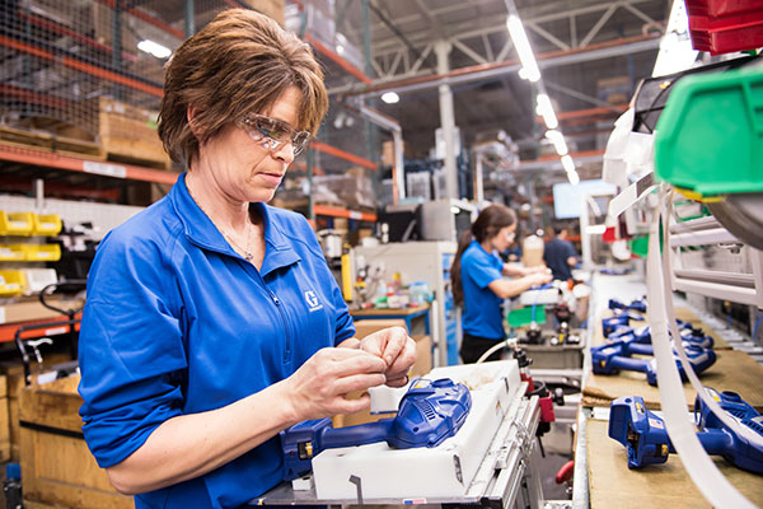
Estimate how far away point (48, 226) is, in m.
2.902
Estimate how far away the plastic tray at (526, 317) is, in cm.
303.7
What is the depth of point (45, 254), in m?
2.945
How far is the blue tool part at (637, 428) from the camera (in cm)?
91.3
